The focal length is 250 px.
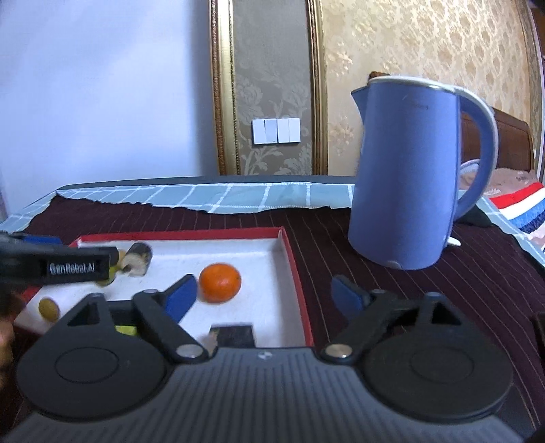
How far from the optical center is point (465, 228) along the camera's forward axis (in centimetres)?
34.7

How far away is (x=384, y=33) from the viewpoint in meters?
0.809

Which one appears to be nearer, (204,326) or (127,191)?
(204,326)

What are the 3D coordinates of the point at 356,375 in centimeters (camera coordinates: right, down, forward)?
(2.1, 3.6, 4.7)

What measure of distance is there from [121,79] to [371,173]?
0.976m

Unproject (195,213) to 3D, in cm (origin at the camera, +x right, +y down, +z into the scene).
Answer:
(-12.5, -0.4, 45.0)

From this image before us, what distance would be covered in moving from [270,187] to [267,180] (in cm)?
7.4

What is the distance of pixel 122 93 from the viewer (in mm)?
801

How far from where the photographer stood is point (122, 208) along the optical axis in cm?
49.5

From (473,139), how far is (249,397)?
5.201 ft

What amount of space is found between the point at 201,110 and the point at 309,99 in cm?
40.0

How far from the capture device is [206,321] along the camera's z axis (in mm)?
222

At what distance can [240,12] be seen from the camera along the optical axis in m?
0.682

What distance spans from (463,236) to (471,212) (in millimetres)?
88

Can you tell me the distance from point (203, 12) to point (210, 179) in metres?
0.687

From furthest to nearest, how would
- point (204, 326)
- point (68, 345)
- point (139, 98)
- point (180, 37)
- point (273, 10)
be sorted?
1. point (139, 98)
2. point (180, 37)
3. point (273, 10)
4. point (204, 326)
5. point (68, 345)

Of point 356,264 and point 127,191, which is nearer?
point 356,264

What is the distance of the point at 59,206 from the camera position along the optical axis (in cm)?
53.2

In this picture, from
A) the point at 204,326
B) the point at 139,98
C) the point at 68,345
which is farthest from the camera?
the point at 139,98

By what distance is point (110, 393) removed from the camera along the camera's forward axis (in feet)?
0.117

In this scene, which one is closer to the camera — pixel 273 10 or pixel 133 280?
pixel 133 280

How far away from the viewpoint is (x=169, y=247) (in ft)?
1.056

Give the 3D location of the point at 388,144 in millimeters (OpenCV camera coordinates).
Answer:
(138, -80, 253)
